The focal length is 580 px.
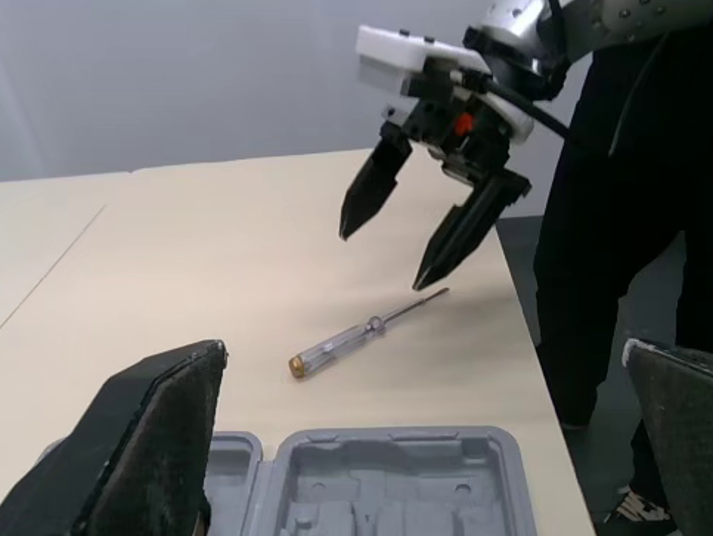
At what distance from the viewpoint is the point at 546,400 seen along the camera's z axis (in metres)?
0.32

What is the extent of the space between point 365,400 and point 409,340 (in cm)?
6.0

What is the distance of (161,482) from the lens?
0.235 ft

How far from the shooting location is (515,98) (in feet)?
1.02

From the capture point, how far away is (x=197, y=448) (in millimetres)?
85

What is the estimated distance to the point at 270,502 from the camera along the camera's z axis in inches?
10.20

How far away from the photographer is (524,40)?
12.69 inches

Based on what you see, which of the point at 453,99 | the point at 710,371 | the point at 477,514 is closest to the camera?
the point at 710,371

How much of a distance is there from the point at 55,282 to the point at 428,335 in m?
0.32

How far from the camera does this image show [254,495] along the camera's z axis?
0.873 ft

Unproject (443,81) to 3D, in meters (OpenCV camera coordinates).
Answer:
(0.045, -0.095, 0.303)

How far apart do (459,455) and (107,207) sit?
476 mm

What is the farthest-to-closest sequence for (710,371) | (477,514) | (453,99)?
(453,99) → (477,514) → (710,371)

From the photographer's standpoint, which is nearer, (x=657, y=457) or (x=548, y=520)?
(x=657, y=457)

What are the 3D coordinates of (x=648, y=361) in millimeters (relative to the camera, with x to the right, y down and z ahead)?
(48, 15, 94)

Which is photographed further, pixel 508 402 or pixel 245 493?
pixel 508 402

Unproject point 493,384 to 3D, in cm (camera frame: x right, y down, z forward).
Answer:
(8.0, 6.9, 33.5)

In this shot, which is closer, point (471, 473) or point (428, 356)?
point (471, 473)

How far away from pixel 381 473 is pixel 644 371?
209 millimetres

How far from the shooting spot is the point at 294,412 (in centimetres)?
33.0

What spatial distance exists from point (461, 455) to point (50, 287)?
1.233 feet

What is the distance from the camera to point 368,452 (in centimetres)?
28.5

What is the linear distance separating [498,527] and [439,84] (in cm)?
21.6
